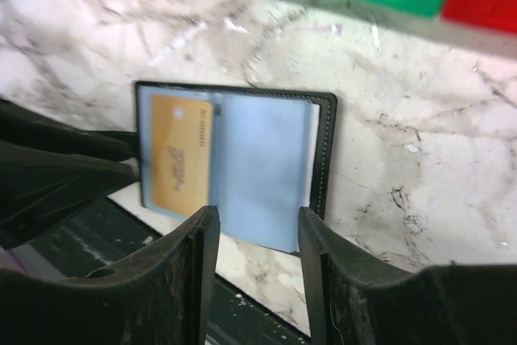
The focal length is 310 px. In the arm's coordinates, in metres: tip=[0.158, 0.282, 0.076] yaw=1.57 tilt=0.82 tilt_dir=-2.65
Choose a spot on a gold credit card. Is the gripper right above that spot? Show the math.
Gold credit card: at (182, 115)
Going straight down, the gripper lands at: (295, 192)
Offset right in the picture ≈ -0.080 m
Offset up in the picture ≈ 0.048 m
Picture right, in the arm's axes = (cos(yaw), sin(yaw)) = (cos(1.57), sin(1.57)) = (0.001, 1.000)
Picture up, in the arm's axes = (-sin(yaw), cos(yaw)) = (-1.000, 0.001)
Move = offset right · picture right + offset up · picture up = -0.080 · (0.001, 1.000) + 0.048 · (-1.000, 0.001) = (-0.048, -0.080) m
Target = tip + move = (0.158, 0.282) + (-0.048, -0.080) = (0.110, 0.202) m
Length of the move = √((-0.048)² + (-0.080)²) = 0.093 m
Lined up (within 0.02 m)? 0.093 ≥ 0.02, so no
